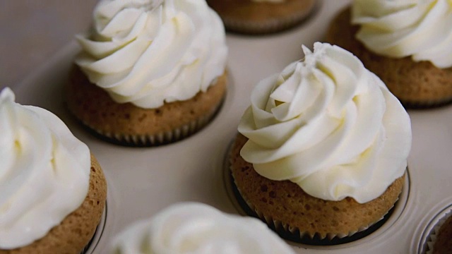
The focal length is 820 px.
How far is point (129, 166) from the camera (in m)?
0.344
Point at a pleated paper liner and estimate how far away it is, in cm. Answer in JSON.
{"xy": [302, 235], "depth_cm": 31.3}
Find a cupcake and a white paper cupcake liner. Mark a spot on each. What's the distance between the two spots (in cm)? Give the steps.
Cupcake: at (321, 147), depth ≈ 30.2 cm
White paper cupcake liner: at (292, 228), depth ≈ 31.2 cm
Offset across the image ≈ 3.3 cm
Depth offset = 31.2 - 30.2 = 1.0 cm
Distance = sqrt(offset across the image^2 + depth offset^2) = sqrt(3.3^2 + 1.0^2) = 3.4 cm
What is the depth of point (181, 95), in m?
0.346
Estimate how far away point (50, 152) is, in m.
0.292
